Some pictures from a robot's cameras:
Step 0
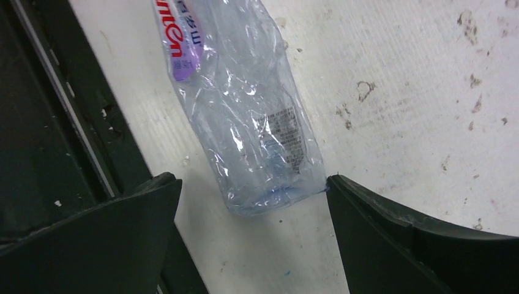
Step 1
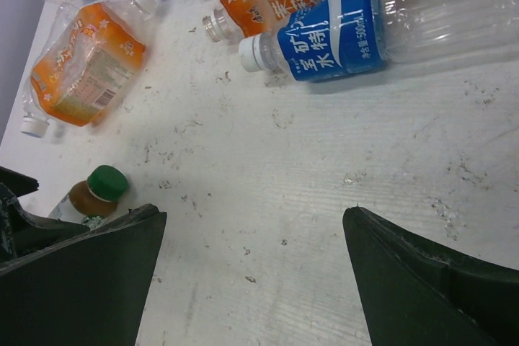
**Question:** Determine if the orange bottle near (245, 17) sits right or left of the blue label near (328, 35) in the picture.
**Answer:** left

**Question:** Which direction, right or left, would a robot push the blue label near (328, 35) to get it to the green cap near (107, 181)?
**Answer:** left

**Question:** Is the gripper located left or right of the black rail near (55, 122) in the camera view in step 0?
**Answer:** right

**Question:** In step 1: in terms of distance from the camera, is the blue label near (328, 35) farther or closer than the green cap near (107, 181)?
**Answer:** closer

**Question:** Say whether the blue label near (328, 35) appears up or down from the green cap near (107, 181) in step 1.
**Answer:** up

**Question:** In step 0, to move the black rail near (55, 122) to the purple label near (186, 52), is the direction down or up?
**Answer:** up

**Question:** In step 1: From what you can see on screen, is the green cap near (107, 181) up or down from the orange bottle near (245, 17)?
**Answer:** down

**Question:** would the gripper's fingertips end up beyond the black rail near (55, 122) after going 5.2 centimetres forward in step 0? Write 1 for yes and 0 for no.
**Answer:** 1

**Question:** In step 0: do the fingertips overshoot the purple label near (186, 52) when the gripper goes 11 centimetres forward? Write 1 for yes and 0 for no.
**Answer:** 1

